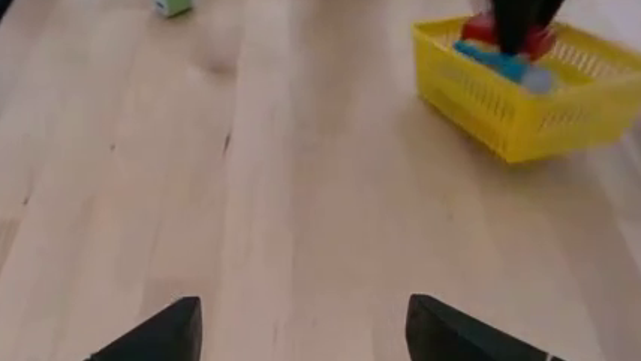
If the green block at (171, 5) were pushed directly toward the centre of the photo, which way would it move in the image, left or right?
right
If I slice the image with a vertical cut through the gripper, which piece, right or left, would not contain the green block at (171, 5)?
right
